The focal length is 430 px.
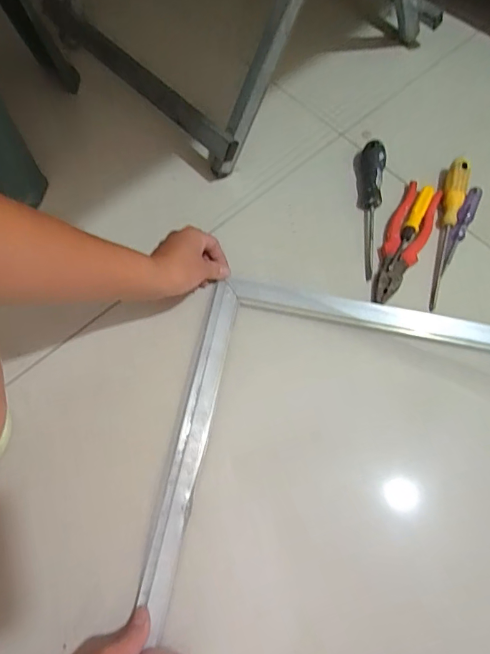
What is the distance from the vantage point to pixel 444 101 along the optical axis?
28.05 inches

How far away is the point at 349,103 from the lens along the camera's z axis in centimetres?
65.6

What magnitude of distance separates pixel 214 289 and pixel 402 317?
0.229 meters

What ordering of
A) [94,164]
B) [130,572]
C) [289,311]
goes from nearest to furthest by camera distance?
[130,572]
[289,311]
[94,164]

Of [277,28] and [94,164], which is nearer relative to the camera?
[277,28]

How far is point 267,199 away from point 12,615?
54.1 cm

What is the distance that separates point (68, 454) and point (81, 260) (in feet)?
0.710

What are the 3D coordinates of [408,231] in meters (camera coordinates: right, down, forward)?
(0.211, -0.123, 0.555)

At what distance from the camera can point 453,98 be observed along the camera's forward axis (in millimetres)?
717

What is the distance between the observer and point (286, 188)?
595mm

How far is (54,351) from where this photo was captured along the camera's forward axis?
496 millimetres

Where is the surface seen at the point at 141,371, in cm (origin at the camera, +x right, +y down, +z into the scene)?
(-11.7, 5.1, 48.8)

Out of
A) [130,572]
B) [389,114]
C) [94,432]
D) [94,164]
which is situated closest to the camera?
[130,572]

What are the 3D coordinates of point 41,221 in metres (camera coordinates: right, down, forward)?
(-0.157, -0.081, 0.331)

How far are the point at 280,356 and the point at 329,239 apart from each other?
173mm

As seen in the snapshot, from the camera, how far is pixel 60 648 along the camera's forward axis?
1.281ft

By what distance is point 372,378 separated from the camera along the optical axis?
1.621 feet

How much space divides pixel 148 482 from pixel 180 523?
5.5 cm

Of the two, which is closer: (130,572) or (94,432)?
(130,572)

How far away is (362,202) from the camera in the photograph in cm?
57.8

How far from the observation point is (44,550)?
0.423 metres

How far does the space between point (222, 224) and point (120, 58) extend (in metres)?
0.289
